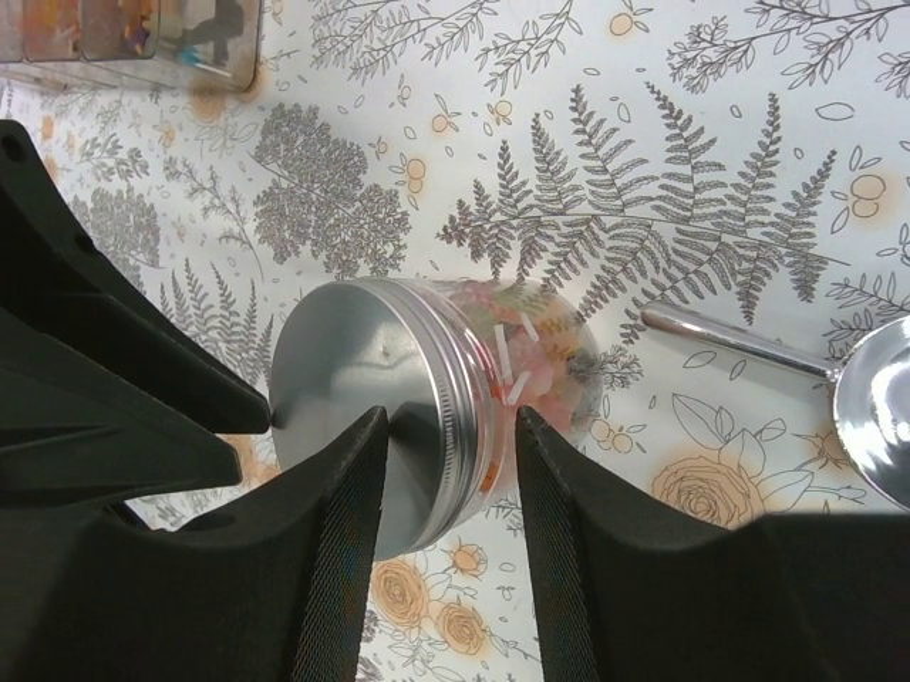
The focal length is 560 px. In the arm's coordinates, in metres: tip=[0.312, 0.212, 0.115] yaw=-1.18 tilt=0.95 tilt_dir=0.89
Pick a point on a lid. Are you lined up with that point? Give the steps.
Lid: pixel (364, 344)
Spot straight below the gripper: (450, 418)
Offset right in the image ~ -0.027 m
Offset up in the image ~ 0.019 m
Image right, in the arm's axes = (cos(yaw), sin(yaw)) = (cos(-1.18), sin(-1.18)) = (0.381, -0.925)
Image up, in the arm's axes = (-sin(yaw), cos(yaw)) = (0.925, 0.381)
Move = offset right * image right + offset up * image up = -0.027 * (0.381, -0.925) + 0.019 * (0.925, 0.381) = (0.007, 0.032) m
Goal = tip + move = (0.312, 0.212) + (0.007, 0.032) = (0.319, 0.244) m
Distance to move = sqrt(0.007**2 + 0.032**2) = 0.033 m
Lined up (within 0.02 m)? 0.033 >= 0.02, so no
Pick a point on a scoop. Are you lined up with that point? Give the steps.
Scoop: pixel (870, 404)
Spot straight below the gripper: (450, 418)
Offset right in the image ~ 0.096 m
Offset up in the image ~ 0.002 m
Image right, in the arm's axes = (cos(yaw), sin(yaw)) = (cos(-1.18), sin(-1.18)) = (0.381, -0.925)
Image up, in the arm's axes = (-sin(yaw), cos(yaw)) = (0.925, 0.381)
Move = offset right * image right + offset up * image up = 0.096 * (0.381, -0.925) + 0.002 * (0.925, 0.381) = (0.038, -0.088) m
Goal = tip + move = (0.312, 0.212) + (0.038, -0.088) = (0.350, 0.124) m
Distance to move = sqrt(0.038**2 + (-0.088)**2) = 0.096 m
Lined up (within 0.02 m)? 0.096 >= 0.02, so no
